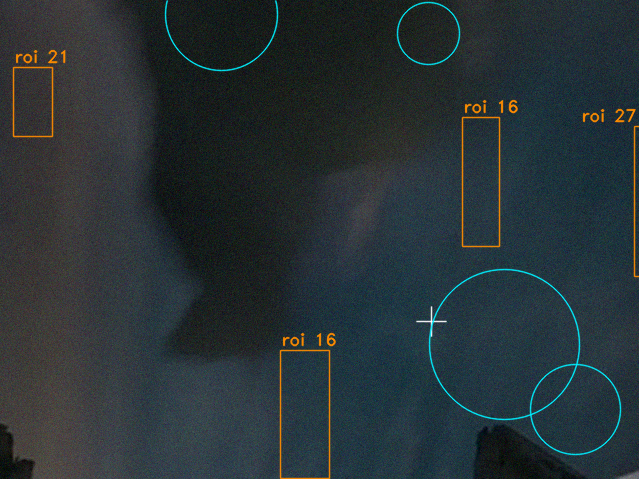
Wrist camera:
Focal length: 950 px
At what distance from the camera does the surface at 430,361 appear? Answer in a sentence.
The range from the camera to the surface at 430,361 is 29.3 cm.
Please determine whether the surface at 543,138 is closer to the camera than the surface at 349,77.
Nope.
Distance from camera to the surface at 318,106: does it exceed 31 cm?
Nope.
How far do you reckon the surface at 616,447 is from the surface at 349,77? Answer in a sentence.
A straight line from the surface at 616,447 to the surface at 349,77 would be 20.2 cm long.
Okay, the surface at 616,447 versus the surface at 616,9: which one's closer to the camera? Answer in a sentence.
Out of the surface at 616,447 and the surface at 616,9, closest to the camera is the surface at 616,9.
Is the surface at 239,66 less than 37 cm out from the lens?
Yep.
